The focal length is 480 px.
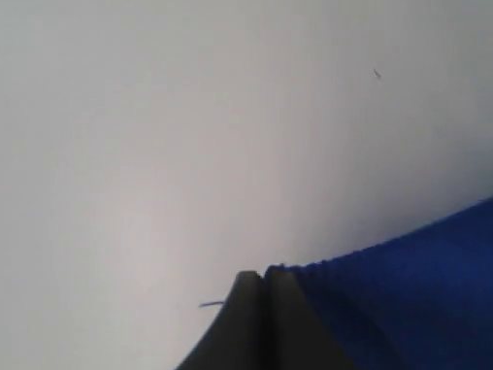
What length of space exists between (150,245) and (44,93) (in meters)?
0.108

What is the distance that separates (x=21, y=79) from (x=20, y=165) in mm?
50

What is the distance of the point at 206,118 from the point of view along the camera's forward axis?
0.879ft

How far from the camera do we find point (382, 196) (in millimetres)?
253

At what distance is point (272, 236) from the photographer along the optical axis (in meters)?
0.257

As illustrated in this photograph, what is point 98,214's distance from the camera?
269mm

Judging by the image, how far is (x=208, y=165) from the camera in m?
0.265

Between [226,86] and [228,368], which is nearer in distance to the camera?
[228,368]

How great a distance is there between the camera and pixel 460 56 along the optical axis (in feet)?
0.838

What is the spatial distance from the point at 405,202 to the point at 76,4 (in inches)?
8.58

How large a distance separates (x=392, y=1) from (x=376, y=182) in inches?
3.97

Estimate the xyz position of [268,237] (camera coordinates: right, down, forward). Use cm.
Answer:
(1.2, 2.8, 25.7)

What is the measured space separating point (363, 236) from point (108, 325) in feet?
0.477

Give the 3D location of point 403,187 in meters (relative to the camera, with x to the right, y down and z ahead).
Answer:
(0.083, 0.001, 0.252)

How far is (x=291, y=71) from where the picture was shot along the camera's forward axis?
0.265 metres

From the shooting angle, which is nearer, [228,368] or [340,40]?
[228,368]

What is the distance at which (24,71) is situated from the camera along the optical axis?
0.926 ft

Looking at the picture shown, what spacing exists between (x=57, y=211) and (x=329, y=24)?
18.5 centimetres

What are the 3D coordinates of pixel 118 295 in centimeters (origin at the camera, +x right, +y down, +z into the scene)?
(-7.0, 6.0, 26.4)

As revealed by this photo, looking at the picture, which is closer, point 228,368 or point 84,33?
point 228,368

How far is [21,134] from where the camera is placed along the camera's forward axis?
0.279 meters
